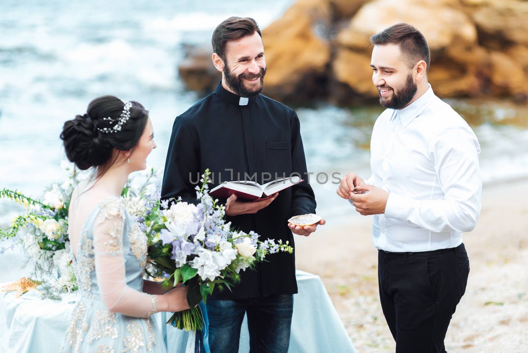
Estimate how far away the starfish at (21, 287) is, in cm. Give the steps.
Edges: (1, 291), (40, 282)
Real size: about 26.5 cm
Apparent size = sqrt((40 - 1)^2 + (291 - 282)^2) = 40 px
Focal length: about 990 px
Distance from the camera = focal length * real size / apparent size = 990 * 26.5 / 40 = 655.9 cm
